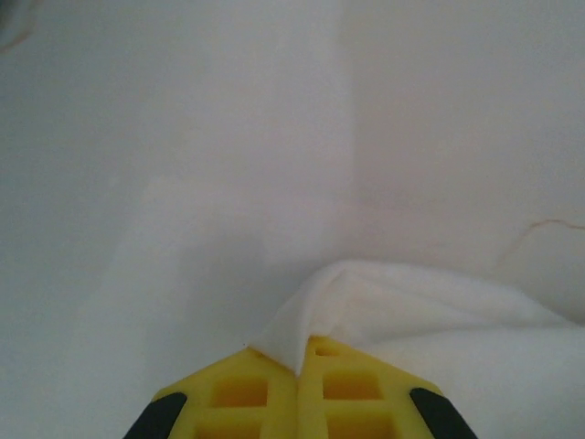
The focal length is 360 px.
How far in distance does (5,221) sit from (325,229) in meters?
0.108

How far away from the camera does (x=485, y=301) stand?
138mm

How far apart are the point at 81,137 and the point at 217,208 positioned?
0.170ft

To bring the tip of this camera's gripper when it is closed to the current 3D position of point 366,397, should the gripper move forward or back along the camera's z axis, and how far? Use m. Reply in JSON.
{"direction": "back", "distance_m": 0.022}

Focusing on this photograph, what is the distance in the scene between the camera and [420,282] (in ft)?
0.443

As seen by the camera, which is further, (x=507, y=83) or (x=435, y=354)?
(x=507, y=83)

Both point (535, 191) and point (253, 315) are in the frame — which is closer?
point (253, 315)

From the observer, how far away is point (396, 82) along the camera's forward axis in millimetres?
148

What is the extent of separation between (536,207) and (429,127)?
0.195ft

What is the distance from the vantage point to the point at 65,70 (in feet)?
0.406

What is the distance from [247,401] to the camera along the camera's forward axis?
0.072 m

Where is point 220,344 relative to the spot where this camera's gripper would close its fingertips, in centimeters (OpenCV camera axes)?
(-2.7, 0.9, 3.2)

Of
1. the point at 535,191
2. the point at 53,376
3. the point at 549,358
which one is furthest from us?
the point at 535,191

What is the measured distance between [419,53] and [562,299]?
0.122 metres

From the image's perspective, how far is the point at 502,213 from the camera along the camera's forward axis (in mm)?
151

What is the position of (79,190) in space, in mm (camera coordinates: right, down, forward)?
(-72, -10, 121)

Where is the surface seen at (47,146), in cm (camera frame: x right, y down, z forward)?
(-8.3, -2.4, 12.0)

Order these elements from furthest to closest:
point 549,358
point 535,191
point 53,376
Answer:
point 535,191
point 549,358
point 53,376

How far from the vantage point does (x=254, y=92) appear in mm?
136

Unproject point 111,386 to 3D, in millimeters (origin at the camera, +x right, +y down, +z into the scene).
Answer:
(-60, 55, 117)

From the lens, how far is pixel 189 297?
4.91 inches

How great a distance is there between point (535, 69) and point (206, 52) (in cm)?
14.6

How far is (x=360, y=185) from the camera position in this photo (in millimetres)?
140

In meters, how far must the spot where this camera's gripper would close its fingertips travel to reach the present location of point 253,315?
0.038

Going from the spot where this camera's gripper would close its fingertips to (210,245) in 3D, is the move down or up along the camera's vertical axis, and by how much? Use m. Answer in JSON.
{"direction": "up", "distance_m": 0.025}

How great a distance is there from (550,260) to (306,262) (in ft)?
0.354

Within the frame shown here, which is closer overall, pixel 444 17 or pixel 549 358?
pixel 549 358
